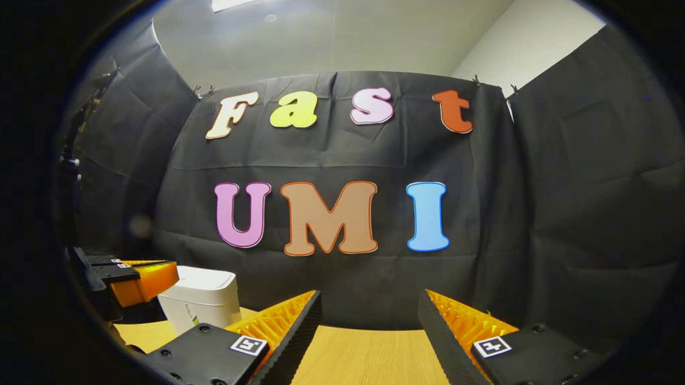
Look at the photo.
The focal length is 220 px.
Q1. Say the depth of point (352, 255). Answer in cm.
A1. Roughly 71.6 cm

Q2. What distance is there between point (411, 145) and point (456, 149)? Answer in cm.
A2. Roughly 19.1 cm

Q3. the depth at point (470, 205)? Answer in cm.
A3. Roughly 69.1 cm

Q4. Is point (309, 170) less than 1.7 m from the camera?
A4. Yes

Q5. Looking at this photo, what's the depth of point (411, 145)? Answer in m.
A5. Roughly 0.797 m

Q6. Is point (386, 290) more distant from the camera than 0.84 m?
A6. No

